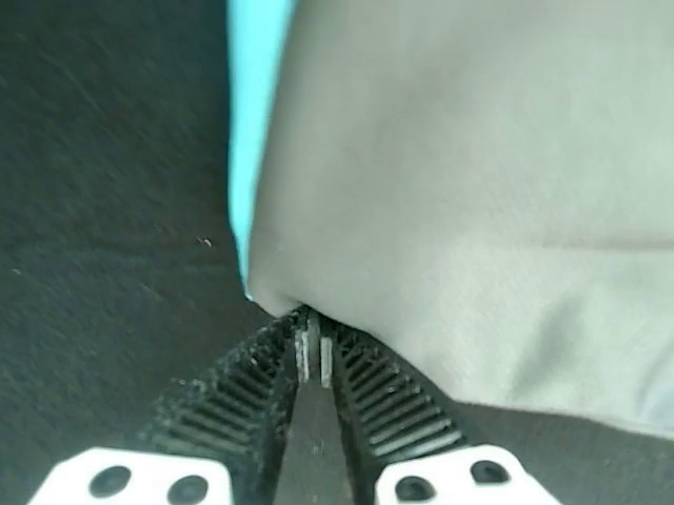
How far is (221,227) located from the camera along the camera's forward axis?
0.507ft

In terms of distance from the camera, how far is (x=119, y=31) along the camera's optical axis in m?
0.134

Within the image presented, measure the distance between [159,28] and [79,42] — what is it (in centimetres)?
2.3

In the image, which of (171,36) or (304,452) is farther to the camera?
(304,452)

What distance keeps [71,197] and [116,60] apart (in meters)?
0.045

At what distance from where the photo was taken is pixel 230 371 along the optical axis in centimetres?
11.7

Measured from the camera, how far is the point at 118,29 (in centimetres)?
13.4

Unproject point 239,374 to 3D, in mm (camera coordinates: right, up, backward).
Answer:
(-22, -31, -116)

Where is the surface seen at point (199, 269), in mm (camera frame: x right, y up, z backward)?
(-44, -8, -160)

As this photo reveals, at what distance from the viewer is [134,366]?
0.175 meters

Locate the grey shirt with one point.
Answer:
(474,190)

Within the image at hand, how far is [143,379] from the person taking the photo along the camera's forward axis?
6.98 inches

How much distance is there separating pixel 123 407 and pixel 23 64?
123mm

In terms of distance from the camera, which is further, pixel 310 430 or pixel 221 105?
pixel 310 430

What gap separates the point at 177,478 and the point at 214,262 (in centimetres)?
8.3

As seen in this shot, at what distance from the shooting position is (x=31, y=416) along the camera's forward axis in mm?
185

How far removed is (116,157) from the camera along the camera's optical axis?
146mm
